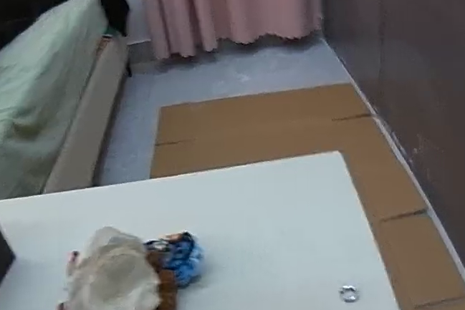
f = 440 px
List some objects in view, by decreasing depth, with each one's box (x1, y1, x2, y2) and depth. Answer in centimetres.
- flattened cardboard: [155, 84, 369, 145], 140.6 cm
- flattened cardboard: [151, 115, 426, 221], 102.4 cm
- blue scrunchie: [146, 233, 204, 288], 33.9 cm

